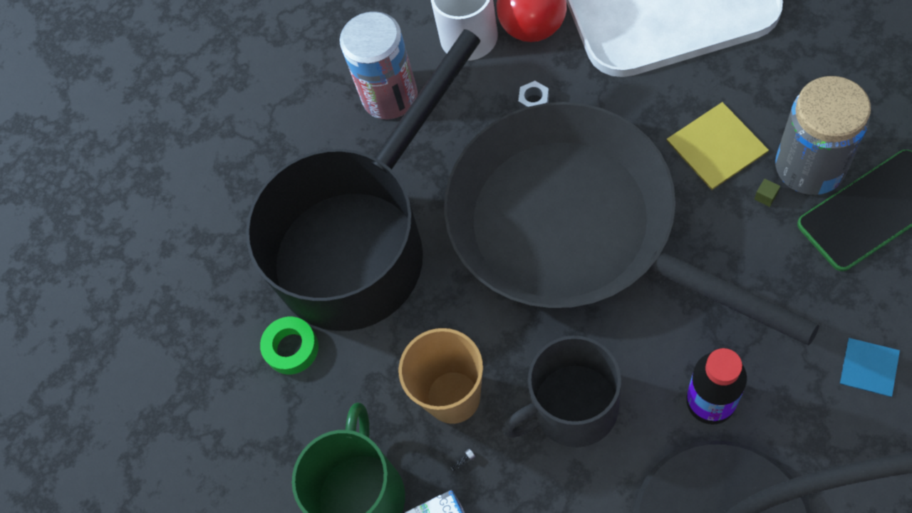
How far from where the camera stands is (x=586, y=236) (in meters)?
1.101

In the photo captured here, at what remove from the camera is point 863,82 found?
3.742 ft

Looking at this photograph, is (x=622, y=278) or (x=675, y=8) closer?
(x=622, y=278)

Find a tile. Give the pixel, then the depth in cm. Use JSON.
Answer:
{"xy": [870, 367], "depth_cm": 101.0}

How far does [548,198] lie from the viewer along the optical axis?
112.5cm

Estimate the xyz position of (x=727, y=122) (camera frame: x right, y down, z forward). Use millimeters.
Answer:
(299, -147, 1136)

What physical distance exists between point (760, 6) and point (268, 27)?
1.925 feet

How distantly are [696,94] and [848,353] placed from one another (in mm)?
333

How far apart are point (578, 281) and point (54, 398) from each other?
572 mm

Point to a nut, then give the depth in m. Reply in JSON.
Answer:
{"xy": [531, 91], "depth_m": 1.179}

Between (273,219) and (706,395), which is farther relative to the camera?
(273,219)

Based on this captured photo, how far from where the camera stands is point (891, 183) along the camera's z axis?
107.9 centimetres

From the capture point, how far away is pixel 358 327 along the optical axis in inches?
42.89

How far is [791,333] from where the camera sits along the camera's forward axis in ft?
3.177

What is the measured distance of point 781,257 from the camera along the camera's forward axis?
107.0cm

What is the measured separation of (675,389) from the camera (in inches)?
40.44

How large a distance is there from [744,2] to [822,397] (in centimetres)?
47.3

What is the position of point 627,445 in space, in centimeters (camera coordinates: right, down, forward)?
(16.8, 18.5, 101.1)

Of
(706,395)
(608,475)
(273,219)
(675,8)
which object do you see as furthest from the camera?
(675,8)
